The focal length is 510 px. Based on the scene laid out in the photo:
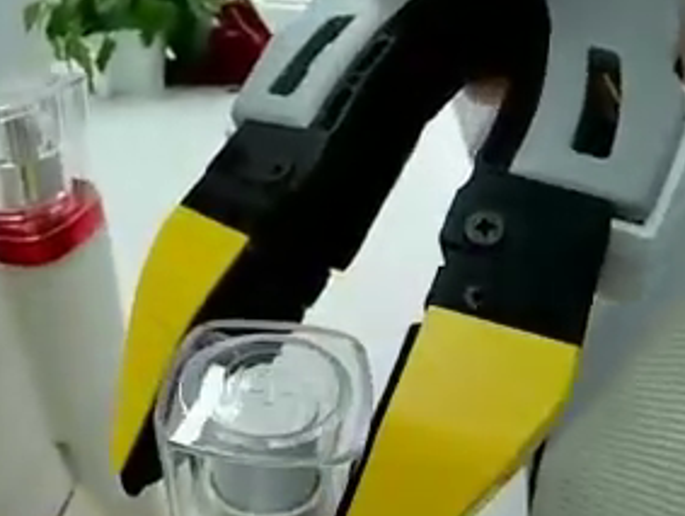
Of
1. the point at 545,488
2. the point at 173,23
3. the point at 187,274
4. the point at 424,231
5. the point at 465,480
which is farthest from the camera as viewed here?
the point at 173,23

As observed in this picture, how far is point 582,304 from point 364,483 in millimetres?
35

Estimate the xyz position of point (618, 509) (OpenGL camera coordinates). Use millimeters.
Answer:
(118, -97, -171)

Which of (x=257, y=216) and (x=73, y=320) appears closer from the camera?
(x=257, y=216)

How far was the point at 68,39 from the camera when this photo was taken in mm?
780

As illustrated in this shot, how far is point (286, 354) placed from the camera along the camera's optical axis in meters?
0.076

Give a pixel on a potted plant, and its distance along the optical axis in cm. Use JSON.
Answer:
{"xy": [129, 13], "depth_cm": 75.3}

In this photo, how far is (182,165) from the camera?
534mm

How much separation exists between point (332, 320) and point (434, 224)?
0.187 m

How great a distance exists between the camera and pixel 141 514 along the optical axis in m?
0.179

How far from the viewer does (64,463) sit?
147 millimetres

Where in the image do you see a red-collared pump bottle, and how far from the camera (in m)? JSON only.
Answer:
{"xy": [47, 270], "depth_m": 0.123}

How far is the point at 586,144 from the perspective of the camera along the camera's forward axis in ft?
0.238

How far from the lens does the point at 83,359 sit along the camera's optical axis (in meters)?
0.144

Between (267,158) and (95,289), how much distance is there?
0.283 feet

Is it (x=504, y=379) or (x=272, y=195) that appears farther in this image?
(x=272, y=195)

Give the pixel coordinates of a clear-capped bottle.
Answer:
(262, 454)

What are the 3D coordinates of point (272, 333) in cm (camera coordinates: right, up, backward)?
(-1.1, -1.2, -7.8)

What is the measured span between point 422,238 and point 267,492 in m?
0.376

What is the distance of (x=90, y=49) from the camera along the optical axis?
2.593 feet
